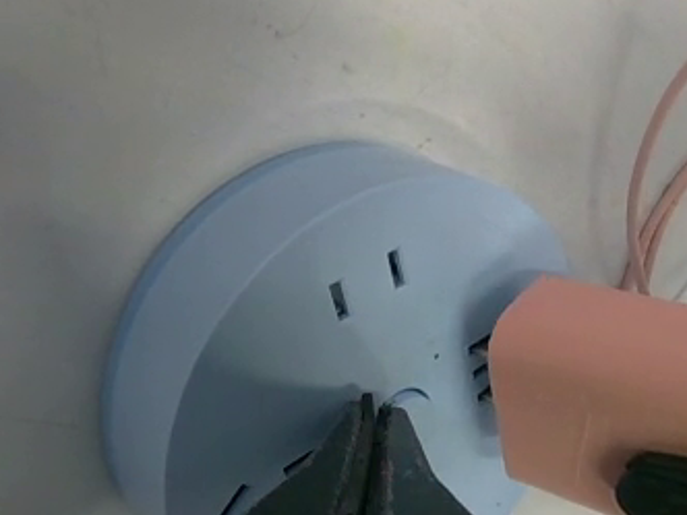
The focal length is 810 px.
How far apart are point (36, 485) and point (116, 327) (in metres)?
0.03

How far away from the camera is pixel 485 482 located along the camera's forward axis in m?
0.18

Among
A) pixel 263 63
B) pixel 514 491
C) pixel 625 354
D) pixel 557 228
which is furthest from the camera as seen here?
pixel 557 228

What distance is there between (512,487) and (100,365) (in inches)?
3.80

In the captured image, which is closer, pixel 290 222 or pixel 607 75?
pixel 290 222

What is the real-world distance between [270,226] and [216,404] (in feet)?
0.10

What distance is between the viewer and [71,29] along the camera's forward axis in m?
0.13

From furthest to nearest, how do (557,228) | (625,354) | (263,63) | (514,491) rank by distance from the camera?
1. (557,228)
2. (514,491)
3. (263,63)
4. (625,354)

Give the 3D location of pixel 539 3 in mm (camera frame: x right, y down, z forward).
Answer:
(44, -57, 185)

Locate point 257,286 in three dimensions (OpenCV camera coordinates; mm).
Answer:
(-13, 5, 131)

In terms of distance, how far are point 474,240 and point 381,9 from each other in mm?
49

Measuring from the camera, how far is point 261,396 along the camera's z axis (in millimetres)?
137

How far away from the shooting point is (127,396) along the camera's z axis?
0.14 metres

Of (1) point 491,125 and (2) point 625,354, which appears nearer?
(2) point 625,354

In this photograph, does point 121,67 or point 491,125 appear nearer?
point 121,67

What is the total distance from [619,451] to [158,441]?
79 millimetres

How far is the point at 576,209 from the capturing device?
0.21 meters

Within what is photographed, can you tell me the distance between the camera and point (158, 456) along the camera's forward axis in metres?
0.13

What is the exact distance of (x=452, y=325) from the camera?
0.16 metres

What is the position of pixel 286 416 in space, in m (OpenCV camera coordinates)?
(-0.010, 0.028, 0.142)

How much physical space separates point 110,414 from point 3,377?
19 mm

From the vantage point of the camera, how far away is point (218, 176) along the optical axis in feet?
0.50

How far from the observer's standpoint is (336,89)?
0.532 ft
